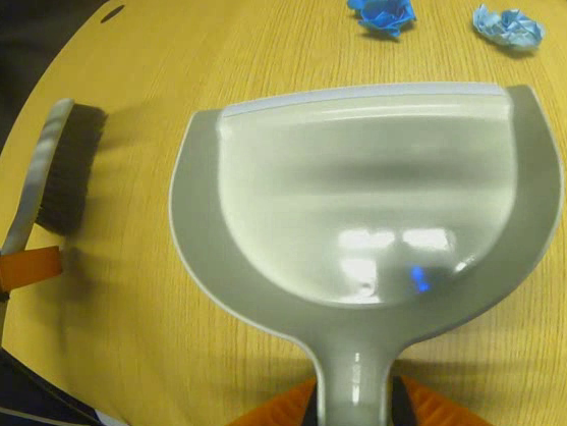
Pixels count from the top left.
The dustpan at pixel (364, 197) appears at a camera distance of 0.167 metres.
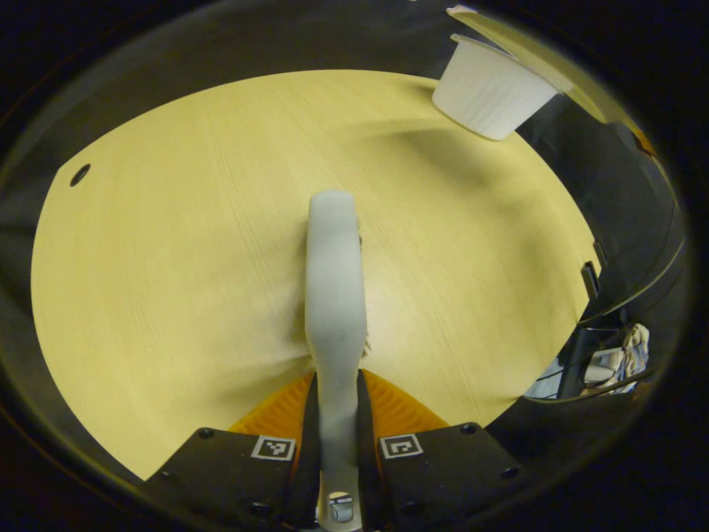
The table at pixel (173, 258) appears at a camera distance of 0.154 metres.
